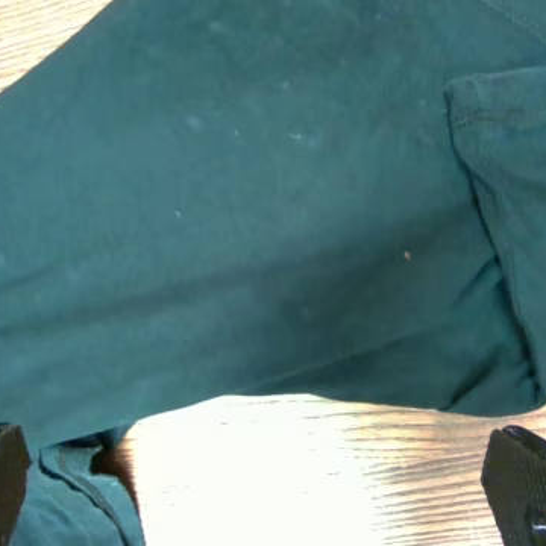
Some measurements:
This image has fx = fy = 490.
Left of the end effector or right of it, where's the fabric located at x=291, y=196?
right
